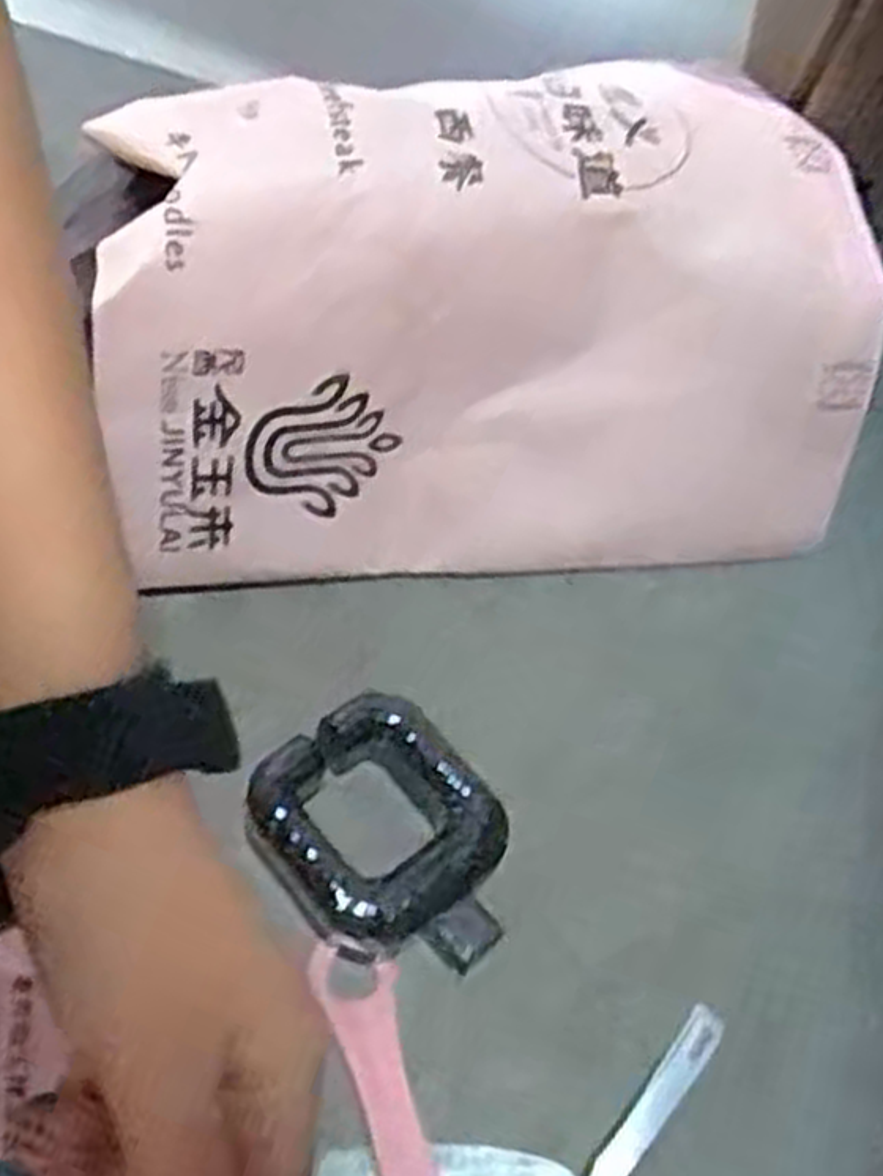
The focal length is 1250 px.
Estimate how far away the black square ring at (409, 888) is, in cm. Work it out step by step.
Edge pixels: (376, 693), (376, 958)
Actual size ≈ 9.6 cm
Size in pixels = 958 - 693 = 265 px
Distance = focal length * actual size / size in pixels = 1250 * 9.6 / 265 = 45.3 cm
